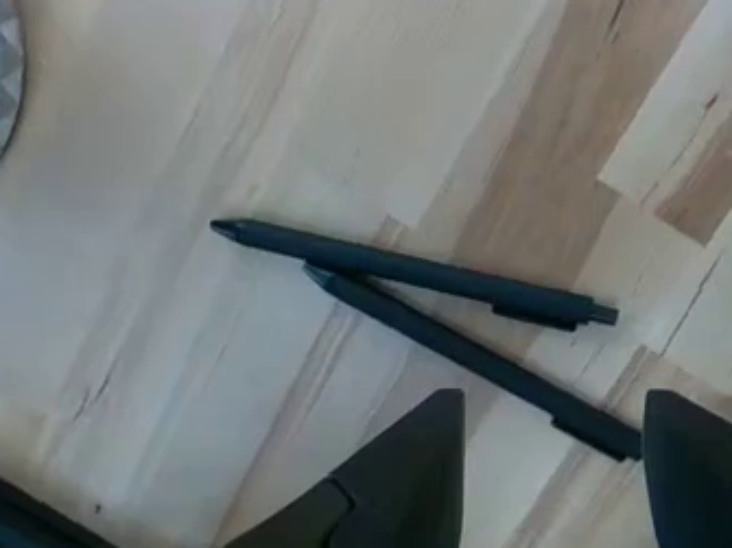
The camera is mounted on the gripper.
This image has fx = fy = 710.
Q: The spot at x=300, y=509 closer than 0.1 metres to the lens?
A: yep
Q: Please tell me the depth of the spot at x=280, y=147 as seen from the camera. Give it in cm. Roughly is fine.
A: 26
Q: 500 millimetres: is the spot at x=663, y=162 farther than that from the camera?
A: nope
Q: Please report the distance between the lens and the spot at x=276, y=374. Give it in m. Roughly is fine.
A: 0.27
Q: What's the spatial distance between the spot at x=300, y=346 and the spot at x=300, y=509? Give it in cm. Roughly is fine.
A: 20
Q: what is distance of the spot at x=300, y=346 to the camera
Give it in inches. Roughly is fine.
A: 11
